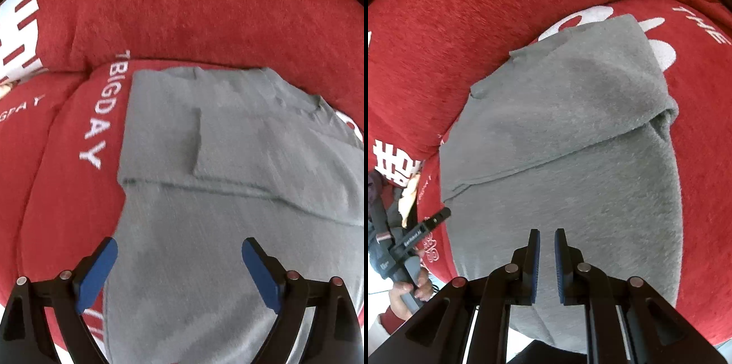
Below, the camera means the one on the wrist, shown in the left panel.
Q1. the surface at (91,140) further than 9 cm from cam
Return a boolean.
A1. True

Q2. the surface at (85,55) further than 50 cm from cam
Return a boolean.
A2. False

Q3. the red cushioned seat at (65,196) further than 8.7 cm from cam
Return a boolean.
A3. True

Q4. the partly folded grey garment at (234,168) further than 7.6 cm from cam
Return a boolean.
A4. True

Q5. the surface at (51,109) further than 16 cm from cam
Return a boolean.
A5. True

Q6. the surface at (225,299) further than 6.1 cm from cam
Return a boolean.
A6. True

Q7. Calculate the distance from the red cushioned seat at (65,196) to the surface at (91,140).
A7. About 7.3 cm.

